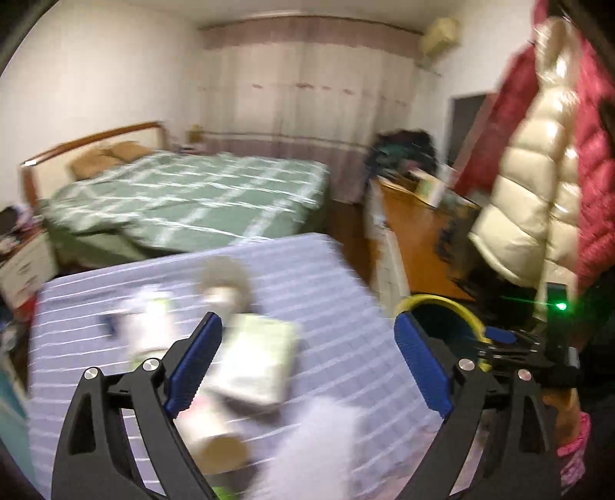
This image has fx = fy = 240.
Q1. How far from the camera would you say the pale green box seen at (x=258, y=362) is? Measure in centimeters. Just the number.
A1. 24.3

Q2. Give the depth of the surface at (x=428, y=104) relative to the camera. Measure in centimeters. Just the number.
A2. 198.7

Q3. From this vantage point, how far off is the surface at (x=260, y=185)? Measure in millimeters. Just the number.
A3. 1390

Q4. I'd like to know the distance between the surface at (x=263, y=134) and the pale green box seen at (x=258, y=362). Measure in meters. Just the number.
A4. 3.059

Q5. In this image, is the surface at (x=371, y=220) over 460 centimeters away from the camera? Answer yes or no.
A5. No.

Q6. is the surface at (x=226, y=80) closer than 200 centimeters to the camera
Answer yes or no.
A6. No.

